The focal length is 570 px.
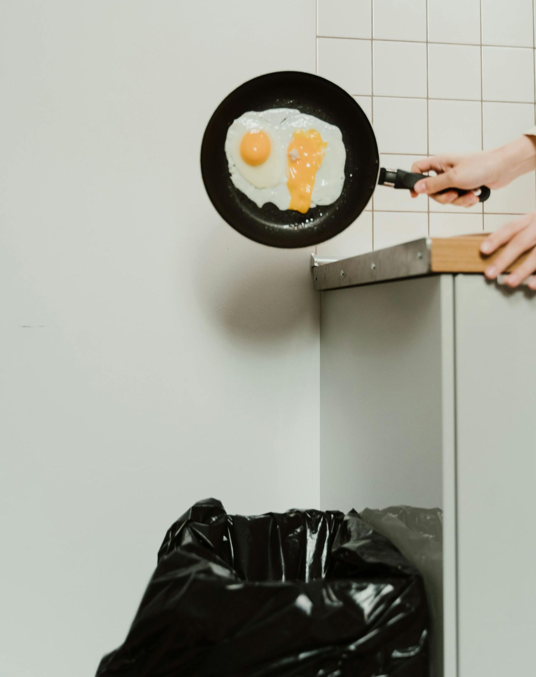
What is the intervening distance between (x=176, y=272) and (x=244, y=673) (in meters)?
0.88

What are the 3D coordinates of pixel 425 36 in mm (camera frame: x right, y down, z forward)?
(392, -751, 1404)

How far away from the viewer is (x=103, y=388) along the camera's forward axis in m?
1.33

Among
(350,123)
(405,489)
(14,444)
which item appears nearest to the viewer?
(405,489)

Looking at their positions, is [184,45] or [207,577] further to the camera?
[184,45]

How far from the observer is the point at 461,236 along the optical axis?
2.65ft

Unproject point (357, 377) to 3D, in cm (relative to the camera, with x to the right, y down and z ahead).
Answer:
(18, 8, 112)

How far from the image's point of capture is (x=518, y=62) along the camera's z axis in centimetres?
144

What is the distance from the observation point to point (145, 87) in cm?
133

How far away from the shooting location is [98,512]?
1.34 m

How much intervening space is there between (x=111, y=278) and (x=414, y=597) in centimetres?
94

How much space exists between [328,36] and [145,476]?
1155mm

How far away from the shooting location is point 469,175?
1.06 metres

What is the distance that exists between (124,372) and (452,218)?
90cm

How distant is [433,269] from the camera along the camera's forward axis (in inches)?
30.0

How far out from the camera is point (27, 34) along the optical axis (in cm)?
130

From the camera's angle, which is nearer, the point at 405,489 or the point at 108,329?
the point at 405,489

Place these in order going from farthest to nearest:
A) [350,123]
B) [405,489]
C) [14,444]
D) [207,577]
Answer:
[14,444] > [350,123] > [405,489] > [207,577]

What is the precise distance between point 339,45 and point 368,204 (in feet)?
1.29

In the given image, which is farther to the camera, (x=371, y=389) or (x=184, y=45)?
(x=184, y=45)

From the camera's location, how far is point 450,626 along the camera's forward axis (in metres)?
0.78

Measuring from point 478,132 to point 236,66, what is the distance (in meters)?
0.63

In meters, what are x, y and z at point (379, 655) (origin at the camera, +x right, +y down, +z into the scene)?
(0.14, 0.41, 0.73)
